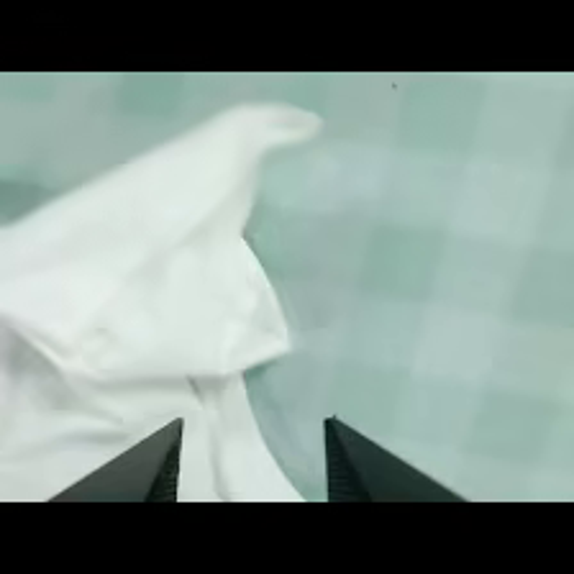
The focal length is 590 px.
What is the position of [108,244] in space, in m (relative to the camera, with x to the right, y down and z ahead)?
(-0.081, -0.044, 0.341)

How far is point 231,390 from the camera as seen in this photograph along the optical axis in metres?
0.345

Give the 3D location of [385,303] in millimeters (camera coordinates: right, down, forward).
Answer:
(74, -9, 319)

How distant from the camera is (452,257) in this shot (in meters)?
0.307

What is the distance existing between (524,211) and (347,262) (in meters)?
0.091

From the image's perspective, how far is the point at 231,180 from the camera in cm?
32.4

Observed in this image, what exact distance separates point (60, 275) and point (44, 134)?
84 millimetres

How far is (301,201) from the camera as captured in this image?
1.048ft

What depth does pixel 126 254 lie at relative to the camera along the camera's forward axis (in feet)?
1.111

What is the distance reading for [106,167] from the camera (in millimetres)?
342

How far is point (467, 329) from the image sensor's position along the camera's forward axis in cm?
31.2

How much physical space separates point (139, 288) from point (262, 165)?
0.099 metres

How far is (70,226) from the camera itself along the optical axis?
1.140 feet

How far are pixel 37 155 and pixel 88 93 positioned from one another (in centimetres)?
4.8

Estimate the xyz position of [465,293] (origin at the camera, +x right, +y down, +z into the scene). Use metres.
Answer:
(0.113, -0.014, 0.309)

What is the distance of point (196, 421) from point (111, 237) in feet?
0.393

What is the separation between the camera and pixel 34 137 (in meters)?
0.350

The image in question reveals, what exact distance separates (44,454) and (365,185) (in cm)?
25.8
